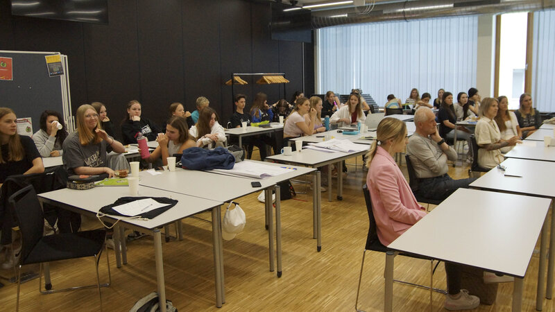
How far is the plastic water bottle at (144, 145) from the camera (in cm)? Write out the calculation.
Opposite edges: (139, 132), (145, 159)
Physical size ≈ 25.8 cm
Apparent size = √((145 - 139)² + (159 - 132)²) = 28 px
Focal length ≈ 450 px
Depth = focal length · physical size / apparent size = 450 · 25.8 / 28 = 414.6 cm
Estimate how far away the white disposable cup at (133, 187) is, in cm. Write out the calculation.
Opposite edges: (133, 176), (134, 196)
Physical size ≈ 13.0 cm
Apparent size = √((134 - 133)² + (196 - 176)²) = 20 px
Depth = focal length · physical size / apparent size = 450 · 13.0 / 20 = 292.5 cm
